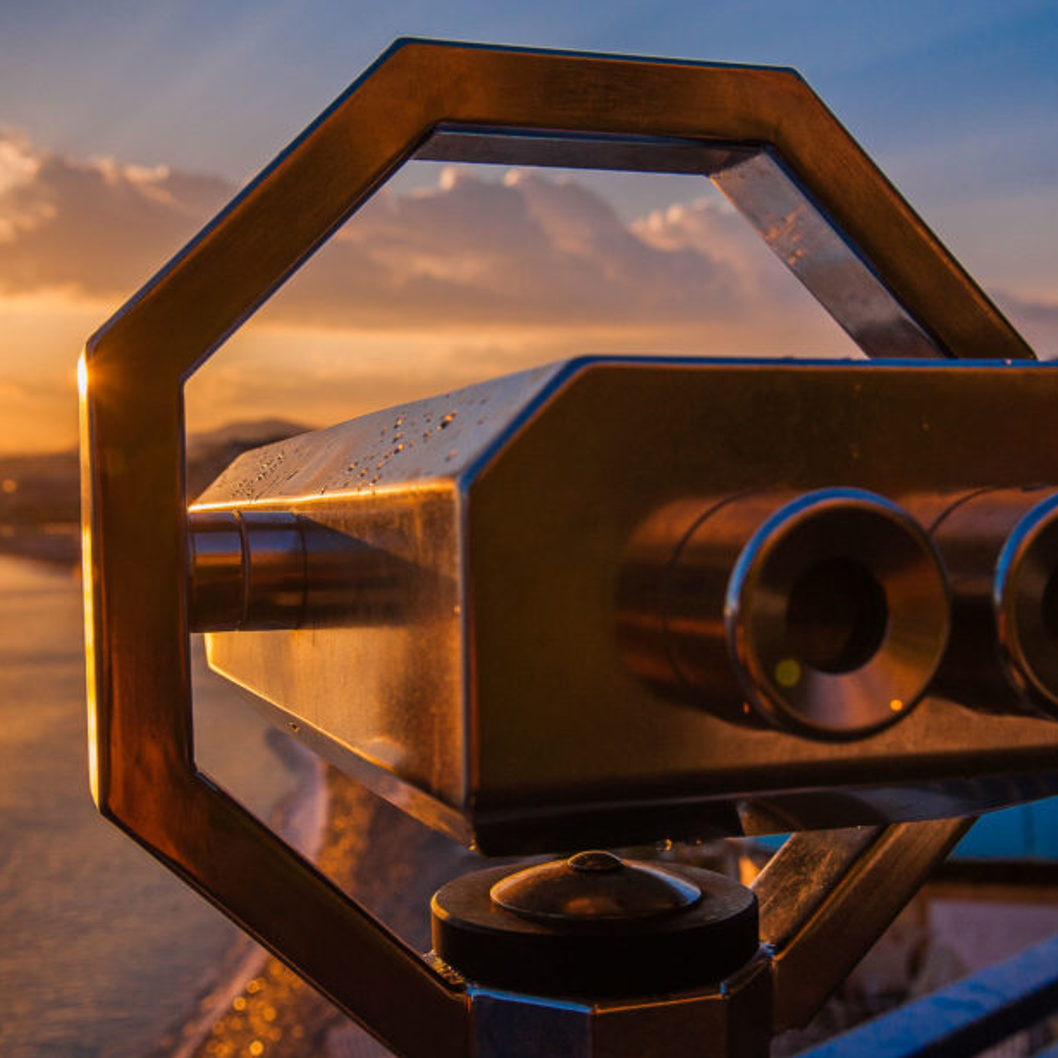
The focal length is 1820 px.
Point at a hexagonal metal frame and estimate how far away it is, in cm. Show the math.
Pixel: (264, 252)
Edges: (109, 816), (707, 69)
Size in pixels = √((707 − 109)² + (816 − 69)²) = 957 px
Actual size ≈ 40.4 cm
Depth = focal length × actual size ÷ size in pixels = 1820 × 40.4 ÷ 957 = 76.8 cm
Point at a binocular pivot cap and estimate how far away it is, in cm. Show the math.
Pixel: (594, 926)
Edges: (432, 926), (757, 929)
Size in pixels = √((757 − 432)² + (929 − 926)²) = 325 px
Actual size ≈ 14.5 cm
Depth = focal length × actual size ÷ size in pixels = 1820 × 14.5 ÷ 325 = 81.2 cm
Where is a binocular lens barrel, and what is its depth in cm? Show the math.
Pixel: (795, 611)
Edges: (640, 604), (947, 618)
Size in pixels = √((947 − 640)² + (618 − 604)²) = 307 px
Actual size ≈ 10.3 cm
Depth = focal length × actual size ÷ size in pixels = 1820 × 10.3 ÷ 307 = 61.1 cm
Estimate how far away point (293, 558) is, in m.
0.76
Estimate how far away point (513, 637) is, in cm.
59.8
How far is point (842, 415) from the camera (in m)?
0.65
